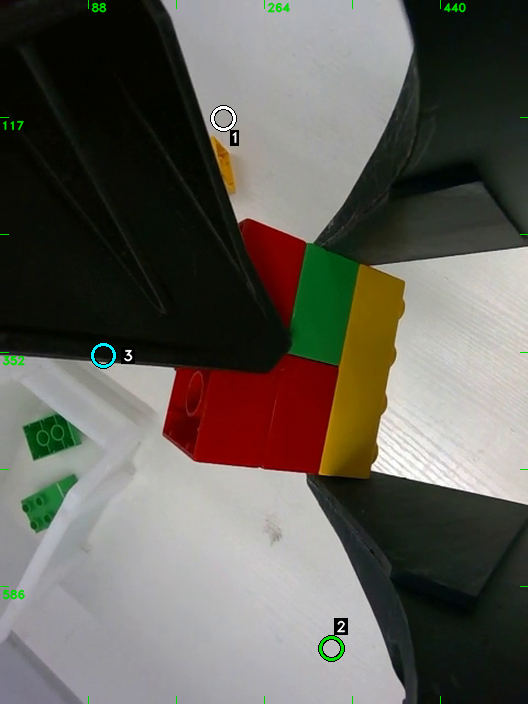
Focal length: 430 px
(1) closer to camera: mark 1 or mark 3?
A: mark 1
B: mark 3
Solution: B
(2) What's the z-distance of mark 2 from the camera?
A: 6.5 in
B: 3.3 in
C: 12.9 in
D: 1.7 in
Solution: C
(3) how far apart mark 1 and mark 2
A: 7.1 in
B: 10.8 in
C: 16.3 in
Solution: C
